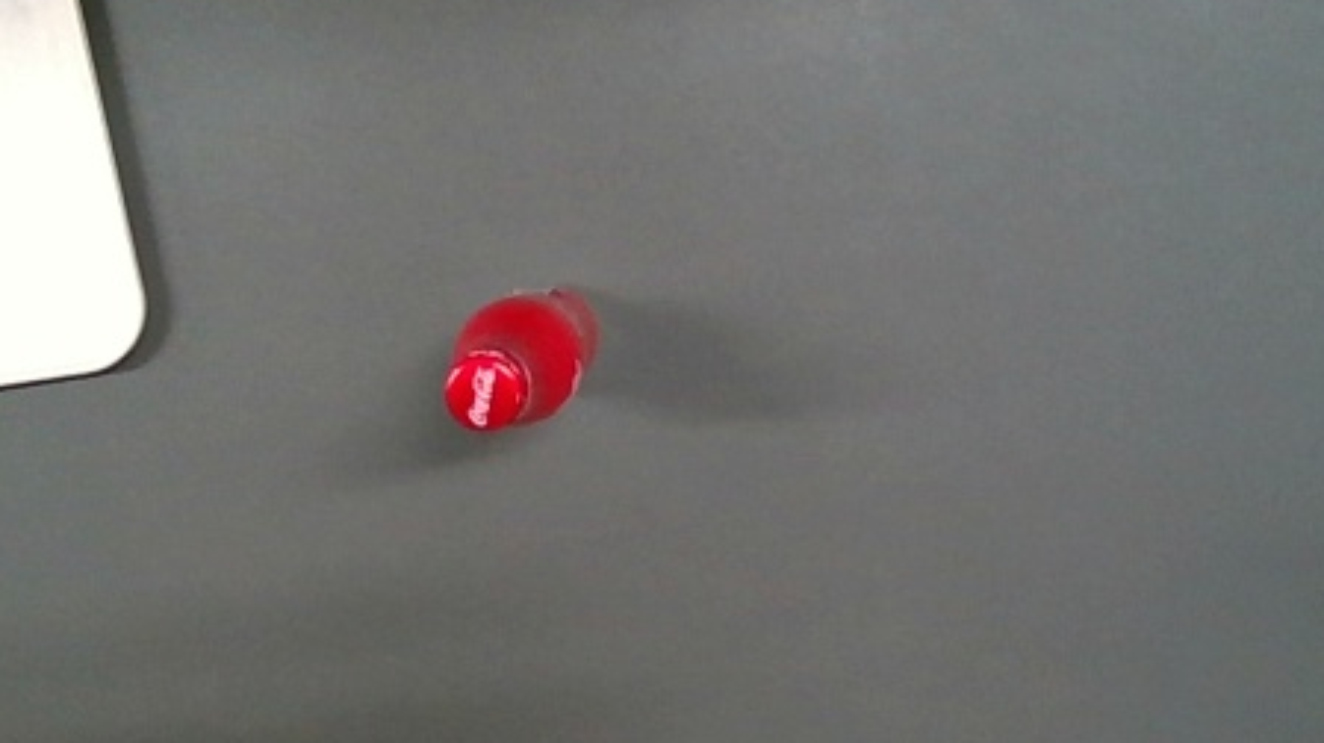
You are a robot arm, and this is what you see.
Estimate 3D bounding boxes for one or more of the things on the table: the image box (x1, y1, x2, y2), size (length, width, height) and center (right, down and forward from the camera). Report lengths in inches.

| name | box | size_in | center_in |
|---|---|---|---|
| red bottle | [445, 289, 599, 430] | [2.0, 1.8, 5.9] | [-2.1, -0.5, 19.7] |

